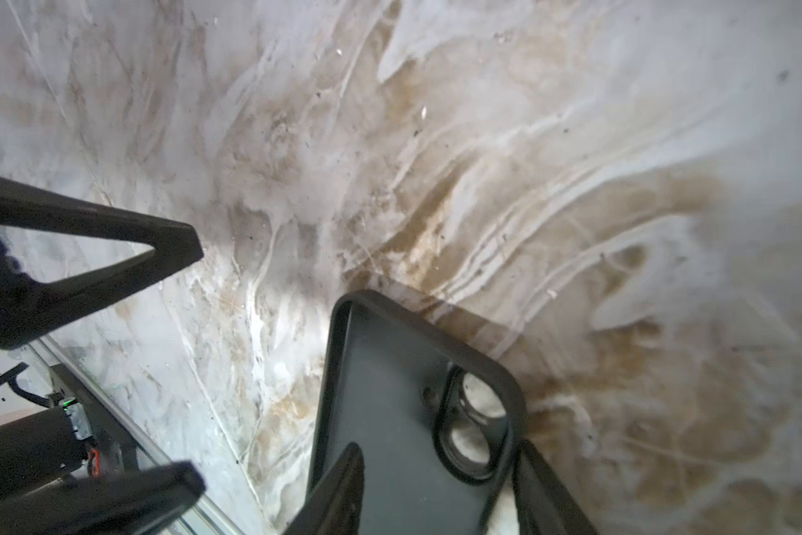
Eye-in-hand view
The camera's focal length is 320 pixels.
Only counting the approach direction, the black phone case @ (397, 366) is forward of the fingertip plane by 2.6 centimeters.
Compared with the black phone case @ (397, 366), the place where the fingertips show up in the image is lower.
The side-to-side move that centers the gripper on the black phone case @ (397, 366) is 1.4 centimeters left.
